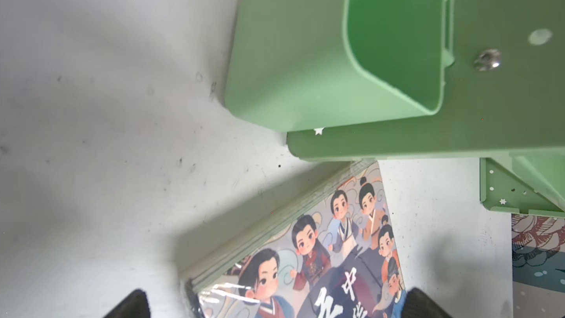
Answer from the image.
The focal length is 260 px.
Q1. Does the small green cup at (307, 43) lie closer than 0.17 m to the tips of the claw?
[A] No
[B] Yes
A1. B

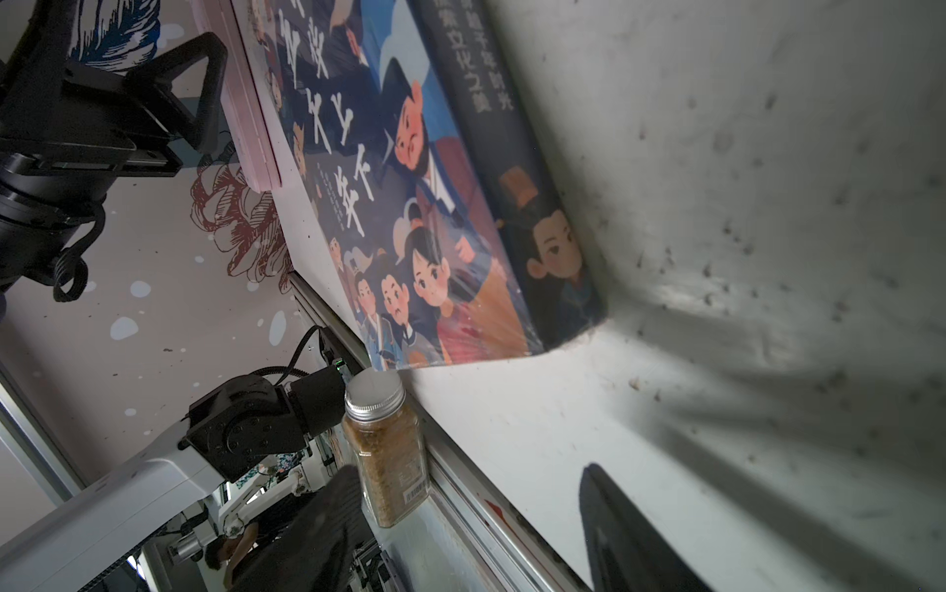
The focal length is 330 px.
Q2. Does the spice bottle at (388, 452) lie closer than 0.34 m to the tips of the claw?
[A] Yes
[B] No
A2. A

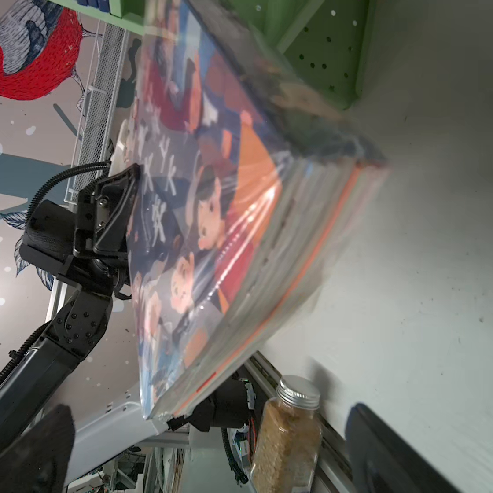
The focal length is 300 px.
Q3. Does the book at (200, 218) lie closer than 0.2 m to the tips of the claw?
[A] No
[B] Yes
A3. B

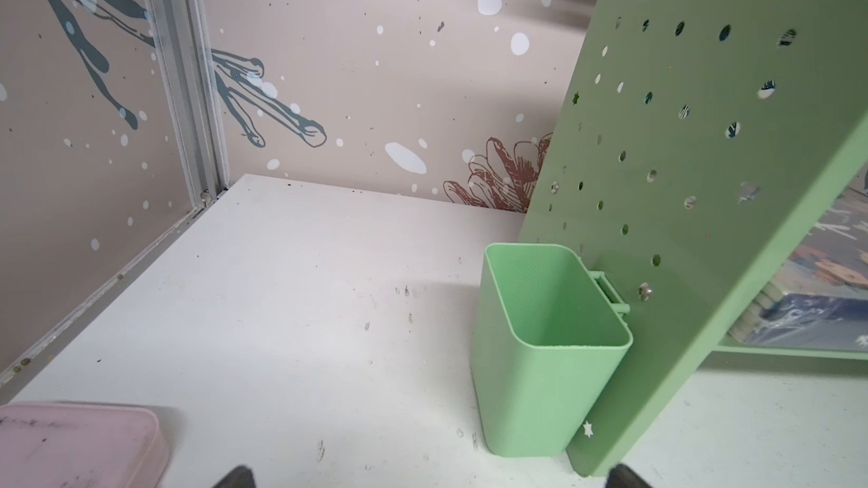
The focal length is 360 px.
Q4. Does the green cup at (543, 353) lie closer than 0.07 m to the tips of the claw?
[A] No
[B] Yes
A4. A

